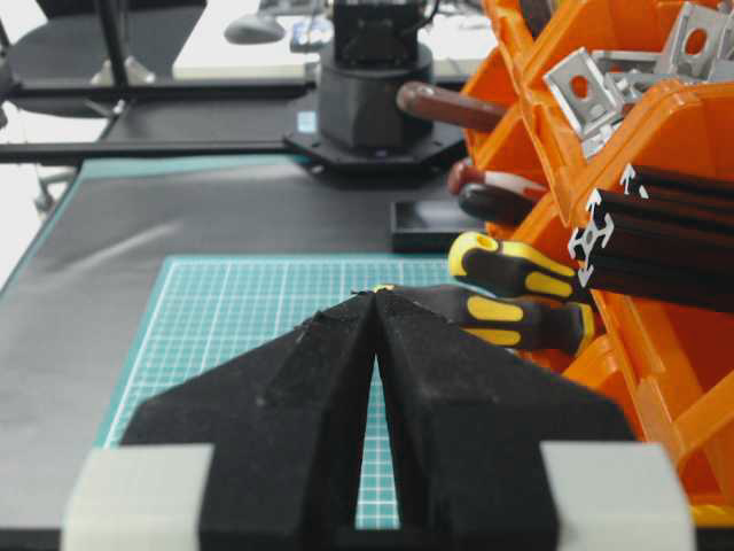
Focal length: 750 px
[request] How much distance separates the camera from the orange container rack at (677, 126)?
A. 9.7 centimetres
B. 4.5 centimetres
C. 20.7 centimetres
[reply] C
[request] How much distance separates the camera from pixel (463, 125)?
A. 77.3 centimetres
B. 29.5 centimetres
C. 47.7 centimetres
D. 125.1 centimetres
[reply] C
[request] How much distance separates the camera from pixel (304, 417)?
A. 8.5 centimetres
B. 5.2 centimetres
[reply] A
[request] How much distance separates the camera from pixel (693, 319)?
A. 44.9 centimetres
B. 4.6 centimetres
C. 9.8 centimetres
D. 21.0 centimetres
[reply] D
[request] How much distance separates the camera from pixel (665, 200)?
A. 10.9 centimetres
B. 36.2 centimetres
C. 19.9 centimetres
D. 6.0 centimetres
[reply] C
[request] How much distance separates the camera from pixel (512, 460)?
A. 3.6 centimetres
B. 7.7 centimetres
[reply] B
